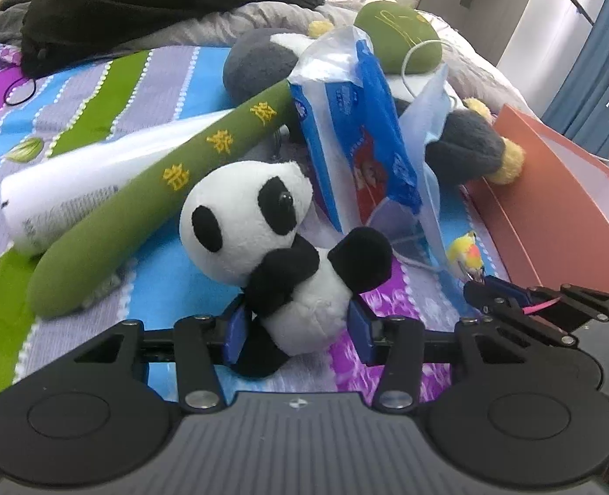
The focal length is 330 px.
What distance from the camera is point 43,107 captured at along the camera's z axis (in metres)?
0.245

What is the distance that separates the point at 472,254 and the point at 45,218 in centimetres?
29.7

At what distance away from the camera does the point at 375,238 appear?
0.141m

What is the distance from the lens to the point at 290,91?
7.71 inches

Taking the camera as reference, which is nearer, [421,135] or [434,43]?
[421,135]

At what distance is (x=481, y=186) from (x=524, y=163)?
2.94 inches

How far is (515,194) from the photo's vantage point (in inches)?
11.46

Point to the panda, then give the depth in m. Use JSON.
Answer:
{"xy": [256, 231], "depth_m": 0.121}

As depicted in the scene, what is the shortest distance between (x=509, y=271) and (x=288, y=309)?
26.4 centimetres

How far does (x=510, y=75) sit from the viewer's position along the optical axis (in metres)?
1.517

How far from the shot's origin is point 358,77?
0.625 feet

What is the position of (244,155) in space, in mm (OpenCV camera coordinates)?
(-42, -64, 221)

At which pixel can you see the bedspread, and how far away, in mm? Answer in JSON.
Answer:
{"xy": [81, 96], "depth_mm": 273}

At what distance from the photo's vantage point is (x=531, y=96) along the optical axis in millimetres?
1669

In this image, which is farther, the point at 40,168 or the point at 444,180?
the point at 444,180

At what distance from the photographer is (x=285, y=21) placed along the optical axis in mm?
397

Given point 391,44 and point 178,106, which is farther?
point 178,106

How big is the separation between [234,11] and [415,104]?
0.353 metres

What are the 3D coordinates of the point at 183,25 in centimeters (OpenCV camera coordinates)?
(-17.4, -31.5, 36.5)
